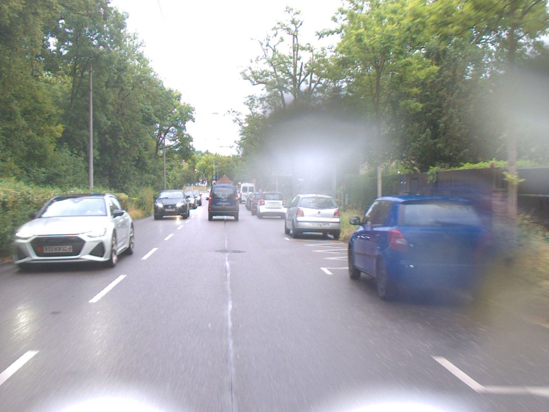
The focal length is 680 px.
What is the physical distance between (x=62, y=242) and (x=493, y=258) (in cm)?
823

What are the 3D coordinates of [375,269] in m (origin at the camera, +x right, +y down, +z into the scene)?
(1.59, 0.95, 10.73)

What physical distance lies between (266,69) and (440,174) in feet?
89.0

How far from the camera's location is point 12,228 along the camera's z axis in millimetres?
15298

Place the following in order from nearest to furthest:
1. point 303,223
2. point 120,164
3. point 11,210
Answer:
point 11,210, point 303,223, point 120,164

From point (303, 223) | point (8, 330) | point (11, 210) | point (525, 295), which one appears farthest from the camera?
point (303, 223)

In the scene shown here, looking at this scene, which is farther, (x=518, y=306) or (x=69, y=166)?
(x=69, y=166)

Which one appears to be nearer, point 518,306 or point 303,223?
point 518,306

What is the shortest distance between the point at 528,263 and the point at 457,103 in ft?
63.6

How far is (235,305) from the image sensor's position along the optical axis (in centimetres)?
905

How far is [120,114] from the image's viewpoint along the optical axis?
6632cm

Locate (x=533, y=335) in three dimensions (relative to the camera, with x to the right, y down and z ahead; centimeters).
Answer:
(290, 137, 774)

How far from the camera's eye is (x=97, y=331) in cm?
722

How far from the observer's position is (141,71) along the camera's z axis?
211ft

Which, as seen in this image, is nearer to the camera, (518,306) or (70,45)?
(518,306)

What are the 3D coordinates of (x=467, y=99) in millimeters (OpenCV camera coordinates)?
(8660, -4564, 30644)

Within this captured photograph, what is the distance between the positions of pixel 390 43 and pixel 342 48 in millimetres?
2007

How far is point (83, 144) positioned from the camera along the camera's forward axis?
56.9 m

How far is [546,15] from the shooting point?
472 inches

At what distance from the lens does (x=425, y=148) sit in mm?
29839

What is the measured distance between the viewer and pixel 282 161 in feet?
201

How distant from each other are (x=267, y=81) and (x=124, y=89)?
1725cm

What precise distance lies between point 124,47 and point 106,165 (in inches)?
460
